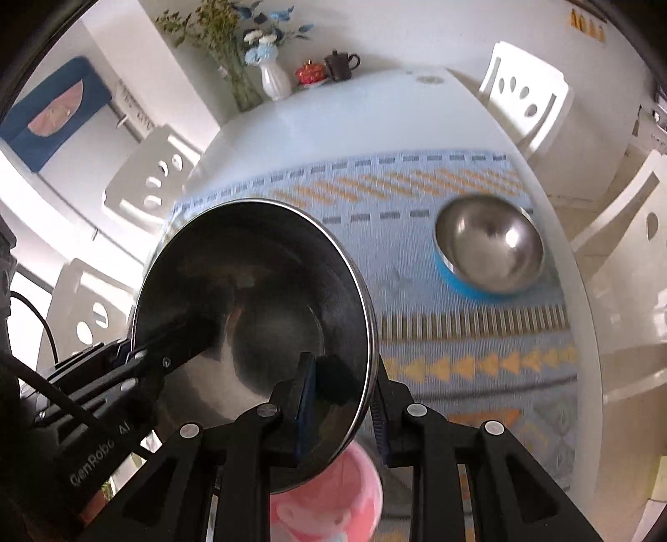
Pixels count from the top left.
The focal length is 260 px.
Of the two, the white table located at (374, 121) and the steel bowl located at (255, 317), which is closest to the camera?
The steel bowl
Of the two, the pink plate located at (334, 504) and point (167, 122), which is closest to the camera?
The pink plate located at (334, 504)
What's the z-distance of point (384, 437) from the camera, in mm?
Around 70mm
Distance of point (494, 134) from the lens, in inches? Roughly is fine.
Around 14in
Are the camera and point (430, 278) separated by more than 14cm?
Yes
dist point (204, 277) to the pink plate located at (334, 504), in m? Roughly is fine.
Around 0.24m
